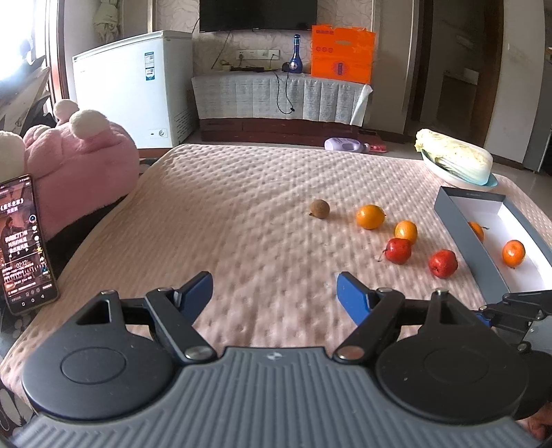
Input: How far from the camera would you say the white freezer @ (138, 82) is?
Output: The depth is 134.7 centimetres.
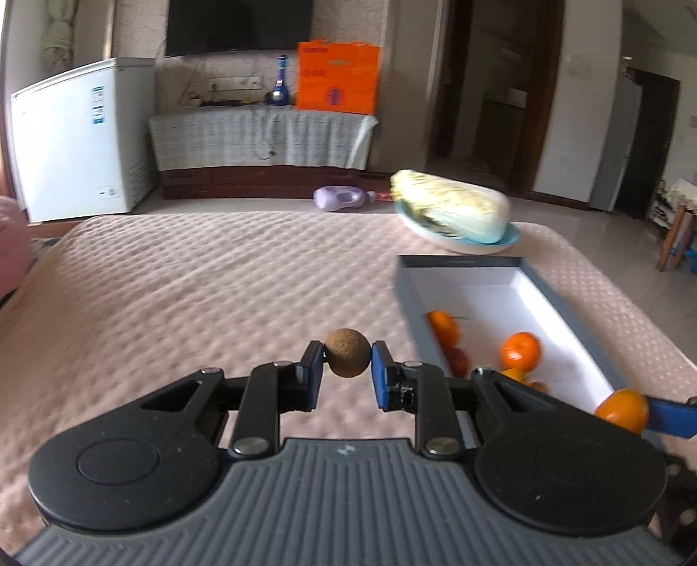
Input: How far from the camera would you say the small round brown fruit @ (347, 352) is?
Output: The depth is 14.1 centimetres.
